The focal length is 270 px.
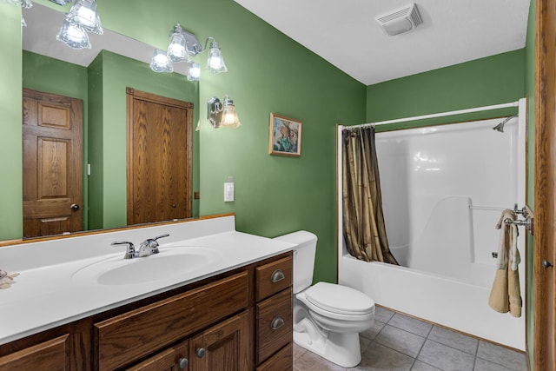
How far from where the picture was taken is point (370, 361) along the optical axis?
1783 millimetres

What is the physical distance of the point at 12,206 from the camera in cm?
101

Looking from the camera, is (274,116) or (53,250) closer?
(53,250)

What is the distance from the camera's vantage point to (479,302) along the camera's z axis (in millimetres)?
2006

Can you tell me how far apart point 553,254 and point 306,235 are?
142 centimetres

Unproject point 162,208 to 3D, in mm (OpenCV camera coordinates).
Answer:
(-597, 116, 1395)

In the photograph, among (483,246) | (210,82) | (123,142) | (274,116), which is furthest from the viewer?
(483,246)

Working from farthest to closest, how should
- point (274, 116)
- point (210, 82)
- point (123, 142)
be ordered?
point (274, 116) > point (210, 82) > point (123, 142)

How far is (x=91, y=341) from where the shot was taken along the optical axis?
2.31 ft

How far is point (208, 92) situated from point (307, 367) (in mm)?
1824

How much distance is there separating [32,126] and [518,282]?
92.7 inches

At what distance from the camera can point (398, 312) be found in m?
2.39

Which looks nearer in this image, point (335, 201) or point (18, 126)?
point (18, 126)

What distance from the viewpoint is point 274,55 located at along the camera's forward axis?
2016mm

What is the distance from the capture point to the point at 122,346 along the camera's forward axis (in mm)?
757

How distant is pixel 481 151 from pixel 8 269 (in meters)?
3.33

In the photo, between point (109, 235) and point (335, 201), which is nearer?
point (109, 235)

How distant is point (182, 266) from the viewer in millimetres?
1241

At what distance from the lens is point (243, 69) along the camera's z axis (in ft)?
5.87

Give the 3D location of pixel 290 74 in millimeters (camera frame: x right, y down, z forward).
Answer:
(100, -886, 2160)

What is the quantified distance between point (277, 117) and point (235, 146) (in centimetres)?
45

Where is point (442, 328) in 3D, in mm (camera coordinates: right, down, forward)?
(1304, 1135, 2146)

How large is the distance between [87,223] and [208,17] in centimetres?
130
